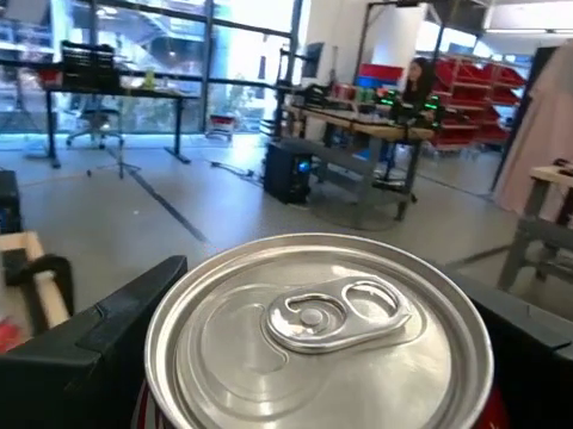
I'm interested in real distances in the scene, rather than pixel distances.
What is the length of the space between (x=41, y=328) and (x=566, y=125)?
4.85m

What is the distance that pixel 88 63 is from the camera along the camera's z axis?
11.393 ft

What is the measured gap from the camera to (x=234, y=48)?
173.33 inches

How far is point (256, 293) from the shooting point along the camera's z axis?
2.90 inches

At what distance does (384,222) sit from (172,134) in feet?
8.75

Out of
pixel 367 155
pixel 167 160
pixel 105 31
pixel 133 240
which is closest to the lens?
pixel 133 240

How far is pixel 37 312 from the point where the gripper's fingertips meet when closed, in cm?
53.0

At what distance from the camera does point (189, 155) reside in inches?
181.82

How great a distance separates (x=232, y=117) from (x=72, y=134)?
1775 millimetres

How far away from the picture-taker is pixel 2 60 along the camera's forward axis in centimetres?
324.3

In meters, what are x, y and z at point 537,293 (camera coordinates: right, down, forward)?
(1.654, 0.523, 2.603)

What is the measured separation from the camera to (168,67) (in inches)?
164.59

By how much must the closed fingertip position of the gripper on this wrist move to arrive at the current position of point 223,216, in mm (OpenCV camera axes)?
(-521, -4, 3045)

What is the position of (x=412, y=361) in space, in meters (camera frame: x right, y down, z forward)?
(0.020, 0.024, 0.064)

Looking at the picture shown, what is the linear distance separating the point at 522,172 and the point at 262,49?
3.25 meters

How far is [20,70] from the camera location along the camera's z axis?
3339 mm

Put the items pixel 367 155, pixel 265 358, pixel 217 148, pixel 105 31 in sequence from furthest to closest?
pixel 217 148 → pixel 105 31 → pixel 367 155 → pixel 265 358

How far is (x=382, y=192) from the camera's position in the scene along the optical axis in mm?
3689

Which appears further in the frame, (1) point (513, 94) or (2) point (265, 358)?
(1) point (513, 94)

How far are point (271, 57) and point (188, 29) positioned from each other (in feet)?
3.25

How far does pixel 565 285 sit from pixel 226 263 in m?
3.05

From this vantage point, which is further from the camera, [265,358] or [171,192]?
[171,192]

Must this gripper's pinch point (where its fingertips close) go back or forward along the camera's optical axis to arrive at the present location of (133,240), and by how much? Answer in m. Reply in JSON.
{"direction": "forward", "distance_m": 2.439}

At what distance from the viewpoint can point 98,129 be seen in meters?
3.98

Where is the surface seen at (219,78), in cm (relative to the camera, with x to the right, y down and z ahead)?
(-79.0, -159.5, 447.5)

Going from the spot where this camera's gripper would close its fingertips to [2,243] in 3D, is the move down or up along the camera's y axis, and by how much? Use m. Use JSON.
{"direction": "down", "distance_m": 0.035}
